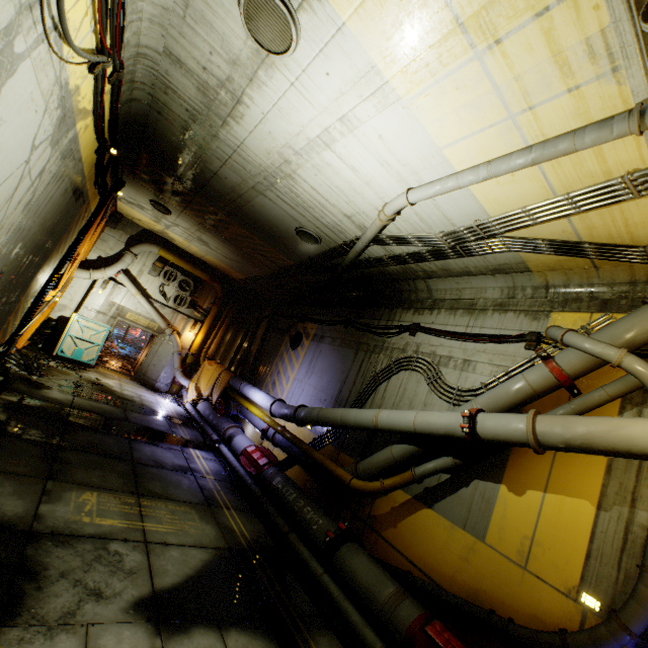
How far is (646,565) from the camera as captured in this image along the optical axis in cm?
402

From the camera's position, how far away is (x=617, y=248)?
511cm

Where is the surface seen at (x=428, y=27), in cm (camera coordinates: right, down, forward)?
(114, -322, 352)

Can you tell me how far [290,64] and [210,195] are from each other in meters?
5.91

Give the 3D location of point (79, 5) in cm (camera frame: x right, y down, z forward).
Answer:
(-252, -329, 334)

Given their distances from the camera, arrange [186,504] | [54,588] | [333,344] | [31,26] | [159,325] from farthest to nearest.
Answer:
[159,325] > [333,344] > [186,504] > [54,588] > [31,26]

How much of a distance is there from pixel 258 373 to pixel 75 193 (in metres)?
9.65

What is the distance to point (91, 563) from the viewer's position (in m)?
4.18

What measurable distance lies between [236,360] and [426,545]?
13414mm

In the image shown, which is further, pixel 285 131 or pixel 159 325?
pixel 159 325

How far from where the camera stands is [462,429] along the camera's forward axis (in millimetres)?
5352

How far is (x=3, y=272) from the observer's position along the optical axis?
573cm

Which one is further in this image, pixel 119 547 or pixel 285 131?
pixel 285 131

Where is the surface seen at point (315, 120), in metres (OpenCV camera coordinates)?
(-0.14, -3.37, 5.38)

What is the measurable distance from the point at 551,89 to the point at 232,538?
836 cm

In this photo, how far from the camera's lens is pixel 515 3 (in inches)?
120

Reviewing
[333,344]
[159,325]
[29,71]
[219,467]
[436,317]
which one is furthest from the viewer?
[159,325]

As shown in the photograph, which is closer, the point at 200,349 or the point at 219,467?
the point at 219,467

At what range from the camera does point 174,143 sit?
25.6 feet

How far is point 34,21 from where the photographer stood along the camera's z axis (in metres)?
2.86

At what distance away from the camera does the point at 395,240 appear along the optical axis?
295 inches

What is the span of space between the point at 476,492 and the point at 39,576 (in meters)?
6.51

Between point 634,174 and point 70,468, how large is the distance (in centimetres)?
993
